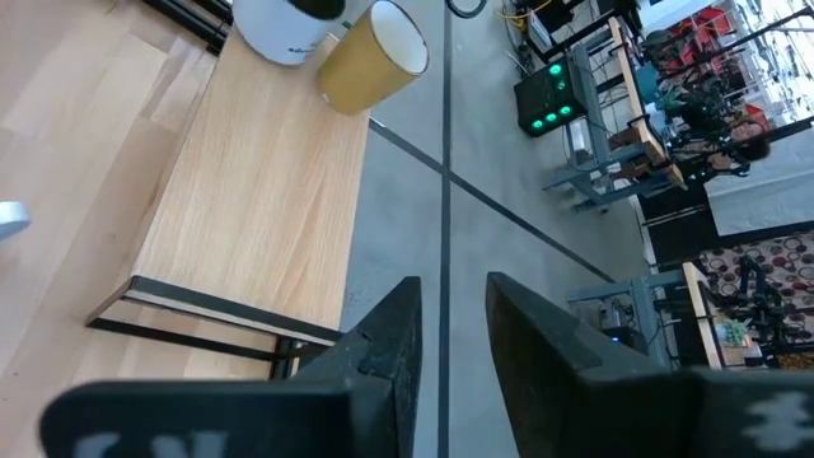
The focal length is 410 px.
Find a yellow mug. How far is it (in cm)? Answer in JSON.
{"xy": [377, 61], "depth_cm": 45.3}
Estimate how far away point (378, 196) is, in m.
1.98
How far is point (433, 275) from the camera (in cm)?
208.1
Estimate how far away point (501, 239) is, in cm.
264.4
